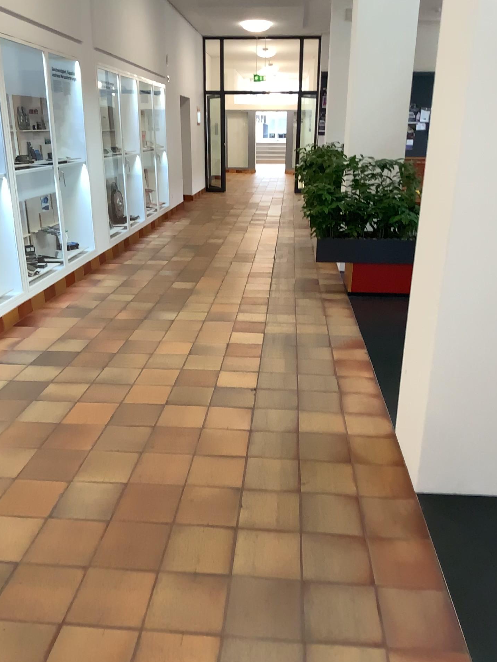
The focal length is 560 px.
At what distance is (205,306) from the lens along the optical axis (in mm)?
4971

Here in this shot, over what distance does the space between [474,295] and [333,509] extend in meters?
1.04

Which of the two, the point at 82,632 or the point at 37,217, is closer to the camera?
the point at 82,632

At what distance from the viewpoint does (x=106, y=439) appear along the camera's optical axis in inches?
111

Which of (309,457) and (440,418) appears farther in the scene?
(309,457)

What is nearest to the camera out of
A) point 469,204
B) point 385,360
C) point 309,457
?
point 469,204

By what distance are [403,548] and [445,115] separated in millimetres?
1659

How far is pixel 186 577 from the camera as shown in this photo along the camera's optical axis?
76.9 inches

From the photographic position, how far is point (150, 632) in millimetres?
1737

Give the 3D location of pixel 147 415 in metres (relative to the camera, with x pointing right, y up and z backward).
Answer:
(-0.56, -0.47, -3.07)

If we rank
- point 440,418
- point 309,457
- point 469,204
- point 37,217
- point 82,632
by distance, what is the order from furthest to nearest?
point 37,217
point 309,457
point 440,418
point 469,204
point 82,632

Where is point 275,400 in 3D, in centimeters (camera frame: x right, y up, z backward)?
(16, -41, -328)

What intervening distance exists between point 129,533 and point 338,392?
1656 millimetres

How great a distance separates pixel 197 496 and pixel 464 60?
1.96 metres

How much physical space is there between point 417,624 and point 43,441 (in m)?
1.90

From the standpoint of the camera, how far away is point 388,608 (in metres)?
1.85

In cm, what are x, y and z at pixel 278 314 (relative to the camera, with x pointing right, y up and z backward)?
(26, 15, -478)

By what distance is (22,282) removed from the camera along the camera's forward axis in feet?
15.1

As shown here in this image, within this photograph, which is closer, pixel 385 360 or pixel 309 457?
pixel 309 457

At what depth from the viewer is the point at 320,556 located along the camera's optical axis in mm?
2071

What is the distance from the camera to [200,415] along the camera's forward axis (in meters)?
3.09

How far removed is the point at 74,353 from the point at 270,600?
8.42 ft

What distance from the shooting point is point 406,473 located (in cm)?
250
